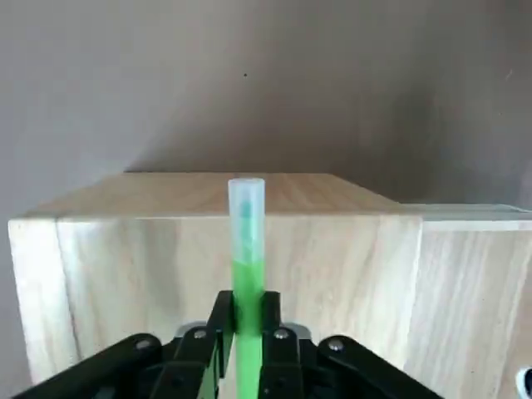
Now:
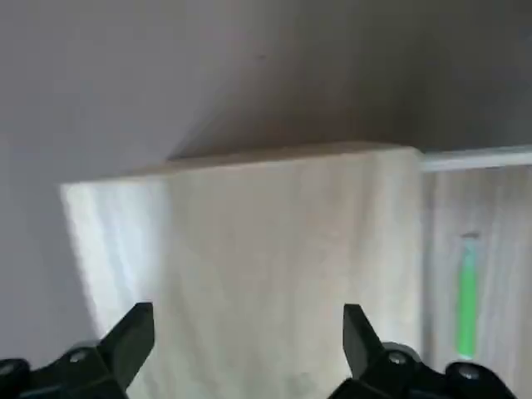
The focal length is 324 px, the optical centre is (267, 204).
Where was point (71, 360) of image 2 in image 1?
on the gripper
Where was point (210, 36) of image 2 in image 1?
[188, 43]
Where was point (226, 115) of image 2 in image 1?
[197, 131]
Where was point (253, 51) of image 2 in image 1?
[233, 67]
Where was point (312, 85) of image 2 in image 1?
[292, 111]
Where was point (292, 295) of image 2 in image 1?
hidden
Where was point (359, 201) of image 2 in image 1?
[359, 262]
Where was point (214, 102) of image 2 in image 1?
[184, 114]
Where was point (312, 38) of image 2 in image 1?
[296, 64]
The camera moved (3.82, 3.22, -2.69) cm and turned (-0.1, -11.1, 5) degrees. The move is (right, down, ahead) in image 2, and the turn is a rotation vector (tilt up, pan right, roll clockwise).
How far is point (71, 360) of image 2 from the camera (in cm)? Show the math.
In image 1: it moves with the camera, so can't triangulate
Depth ≈ 9.4 cm
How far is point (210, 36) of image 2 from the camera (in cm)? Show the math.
In image 1: (188, 43)
Lens distortion: small
Corrected for the turn = (188, 43) rotated by (0.1, 11.1, -5) degrees = (239, 52)
Shift in x = 239 − 210 = 29 px
Pixels from centre = 239 − 267 = -28 px
Depth = (focal length × move right − pixels from centre × move ahead) / shift = (324 × 3.82 − (-28) × (-2.69)) / 29 = (1237.68 − 75.32) / 29 = 1162.36 / 29 = 40.1 cm
